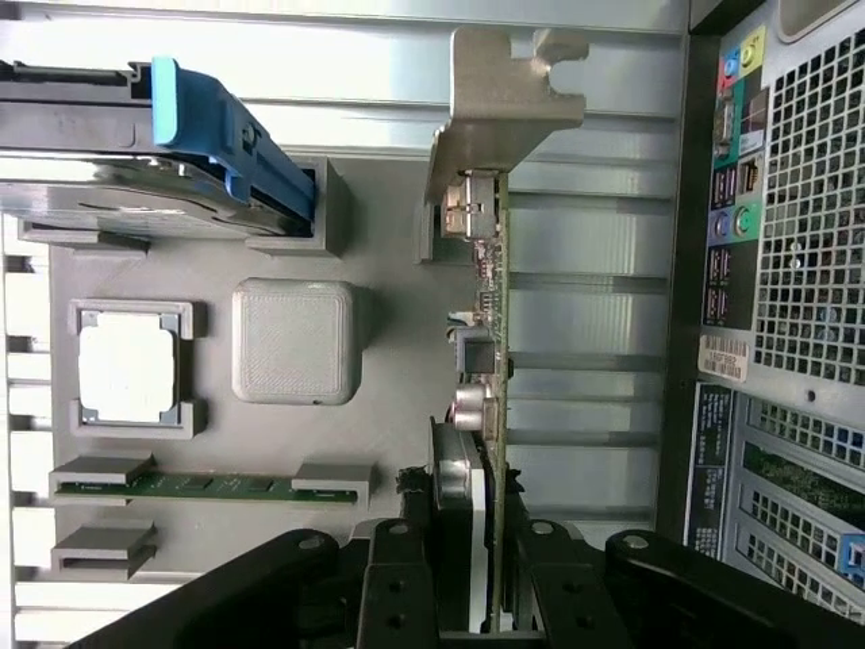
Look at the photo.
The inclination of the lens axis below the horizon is 85 deg.
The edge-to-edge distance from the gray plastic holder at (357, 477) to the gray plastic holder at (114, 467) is 7.1 cm.
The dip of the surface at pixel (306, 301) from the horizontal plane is 6 deg.
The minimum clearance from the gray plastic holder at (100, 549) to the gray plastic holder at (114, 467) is 1.8 cm.
